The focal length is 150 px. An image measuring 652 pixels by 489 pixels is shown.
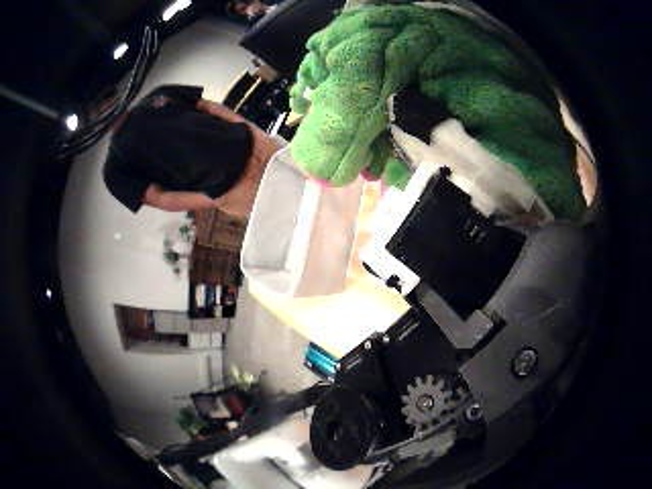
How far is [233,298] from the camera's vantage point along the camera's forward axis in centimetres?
239.7

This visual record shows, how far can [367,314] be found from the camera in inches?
12.30

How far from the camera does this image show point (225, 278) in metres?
2.152

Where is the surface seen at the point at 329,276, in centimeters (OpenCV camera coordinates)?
(1.3, 7.1, 30.2)

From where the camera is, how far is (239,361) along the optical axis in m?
2.095

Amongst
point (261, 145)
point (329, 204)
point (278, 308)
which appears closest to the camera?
point (329, 204)

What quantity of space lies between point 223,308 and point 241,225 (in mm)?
1506

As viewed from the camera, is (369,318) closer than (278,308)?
Yes

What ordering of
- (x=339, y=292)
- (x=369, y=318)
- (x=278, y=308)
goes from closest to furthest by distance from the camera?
(x=369, y=318), (x=339, y=292), (x=278, y=308)

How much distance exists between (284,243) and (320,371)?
0.446m

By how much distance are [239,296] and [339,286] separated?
2625 millimetres

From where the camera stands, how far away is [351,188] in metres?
0.324

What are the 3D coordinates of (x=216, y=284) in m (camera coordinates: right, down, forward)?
(-1.640, 0.678, 2.055)

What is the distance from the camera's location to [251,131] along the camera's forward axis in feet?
1.773

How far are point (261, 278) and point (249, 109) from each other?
2658 mm

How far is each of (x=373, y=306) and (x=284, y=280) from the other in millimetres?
214

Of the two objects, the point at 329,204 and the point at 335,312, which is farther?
the point at 335,312

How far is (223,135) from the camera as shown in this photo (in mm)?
433

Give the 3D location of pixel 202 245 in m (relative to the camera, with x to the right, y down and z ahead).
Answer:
(-1.735, 0.070, 1.880)

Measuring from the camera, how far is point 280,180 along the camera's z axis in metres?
0.437

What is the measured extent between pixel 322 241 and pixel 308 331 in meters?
0.289

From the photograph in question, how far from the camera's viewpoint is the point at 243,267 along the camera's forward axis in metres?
0.377

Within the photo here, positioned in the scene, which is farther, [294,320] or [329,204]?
[294,320]
